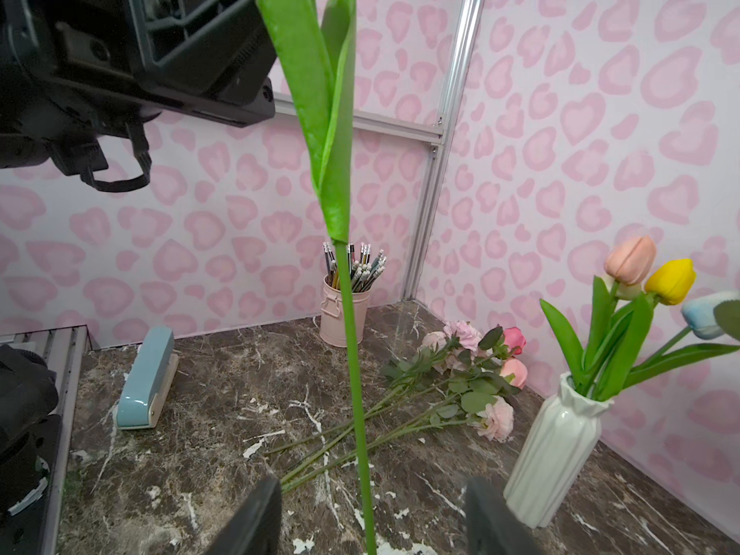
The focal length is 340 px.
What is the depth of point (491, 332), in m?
0.601
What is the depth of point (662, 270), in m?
0.324
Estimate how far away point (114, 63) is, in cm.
12.8
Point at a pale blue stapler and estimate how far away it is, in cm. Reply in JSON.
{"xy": [145, 380], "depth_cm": 44.1}
